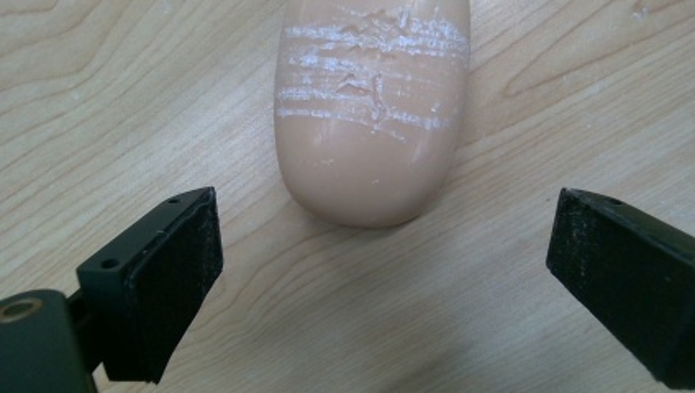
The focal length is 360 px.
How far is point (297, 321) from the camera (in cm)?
13.5
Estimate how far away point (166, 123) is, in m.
0.132
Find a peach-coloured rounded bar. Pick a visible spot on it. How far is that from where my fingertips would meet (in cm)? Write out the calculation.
Where the fingertips would meet: at (377, 220), depth ≈ 11.4 cm
Peach-coloured rounded bar: at (372, 115), depth ≈ 9.9 cm
Forward = object depth - fingertip depth = 9.9 - 11.4 = -1.5 cm
Right of the fingertips ≈ -0.3 cm
Down from the fingertips ≈ -3.0 cm
Distance = √(forward² + right² + down²) = √((-1.5)² + (-0.3)² + (-3.0)²) = 3.4 cm
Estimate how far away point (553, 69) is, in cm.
12.1
